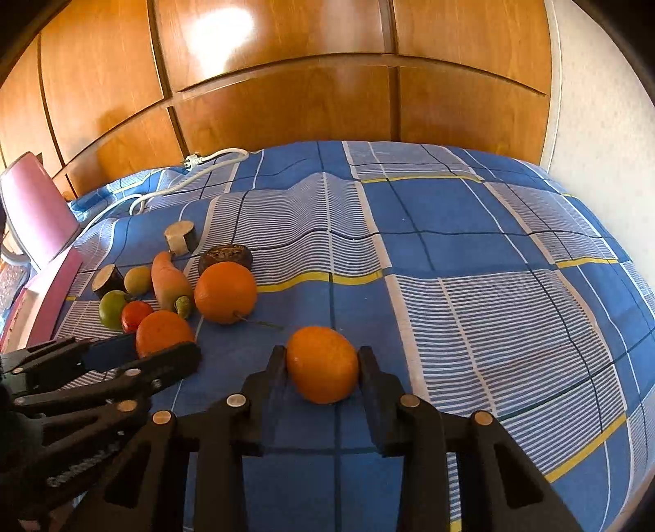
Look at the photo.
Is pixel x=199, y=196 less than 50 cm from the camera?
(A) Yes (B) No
(A) Yes
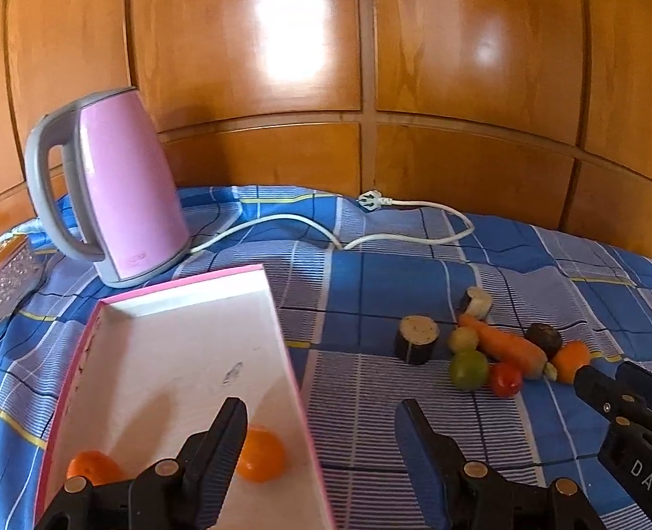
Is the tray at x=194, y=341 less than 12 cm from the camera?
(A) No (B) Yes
(A) No
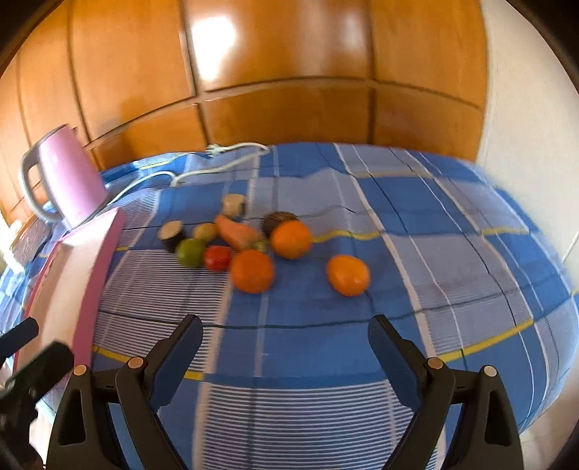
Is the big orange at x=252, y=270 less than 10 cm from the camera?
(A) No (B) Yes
(A) No
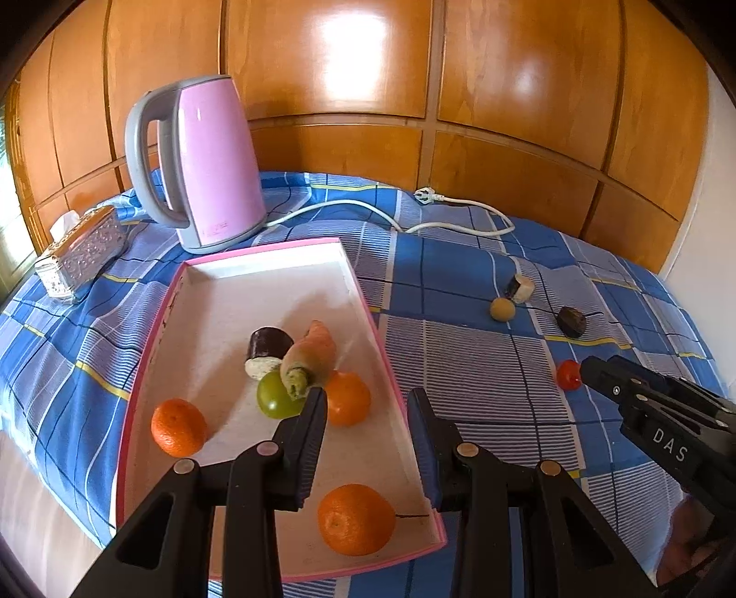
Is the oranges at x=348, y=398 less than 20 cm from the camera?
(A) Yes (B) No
(A) Yes
